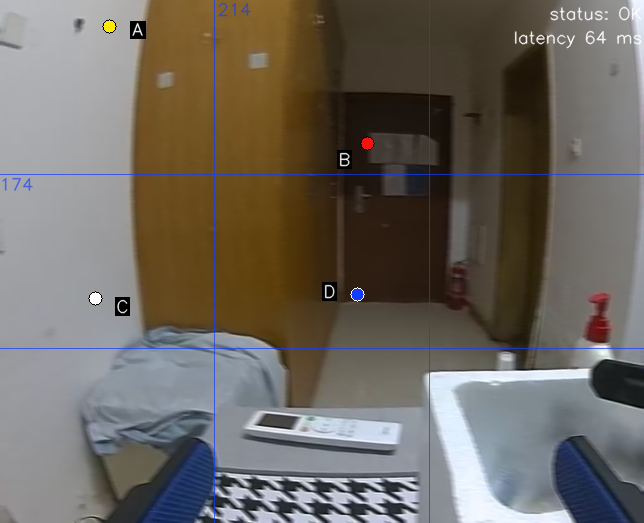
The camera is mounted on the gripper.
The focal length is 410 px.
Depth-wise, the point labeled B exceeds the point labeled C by two hundred fifty-eight centimetres.
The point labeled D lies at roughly four hundred centimetres from the camera.
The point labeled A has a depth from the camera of one hundred twelve centimetres.
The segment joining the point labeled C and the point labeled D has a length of three hundred two centimetres.
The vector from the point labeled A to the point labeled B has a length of two hundred ninety-two centimetres.
